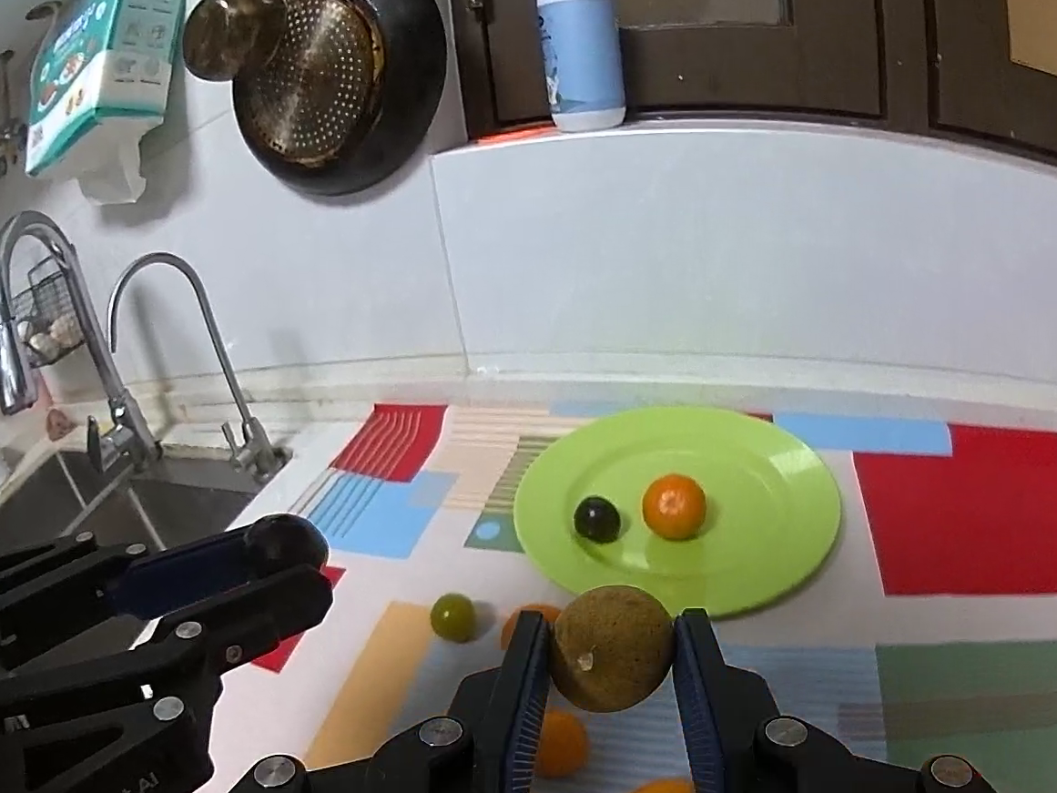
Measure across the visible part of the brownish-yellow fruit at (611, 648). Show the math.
Physical size ≈ 2.6 cm
Edge pixels: (611, 585), (611, 712)
Size in pixels = 712 − 585 = 127 px
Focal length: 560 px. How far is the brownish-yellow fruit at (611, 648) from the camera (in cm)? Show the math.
Depth = focal length × physical size / size in pixels = 560 × 2.6 / 127 = 11.5 cm
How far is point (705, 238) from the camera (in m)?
0.389
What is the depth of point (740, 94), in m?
0.369
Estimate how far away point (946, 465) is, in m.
0.387
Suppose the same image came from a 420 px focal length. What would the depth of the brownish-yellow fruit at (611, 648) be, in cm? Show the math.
Depth = focal length × physical size / size in pixels = 420 × 2.6 / 127 = 8.6 cm
